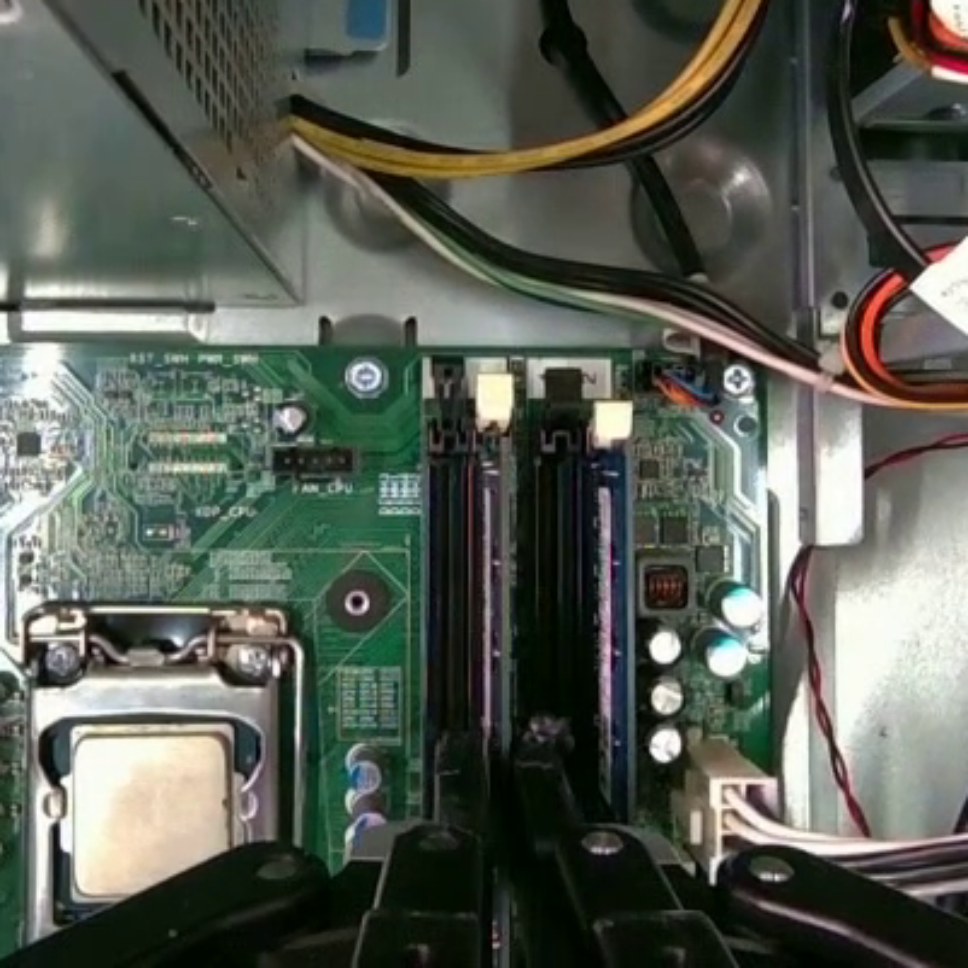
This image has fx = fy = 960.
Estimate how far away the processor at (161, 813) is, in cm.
17.9
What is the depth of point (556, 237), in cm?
20.0
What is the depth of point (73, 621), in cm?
18.0
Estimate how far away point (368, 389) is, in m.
0.19
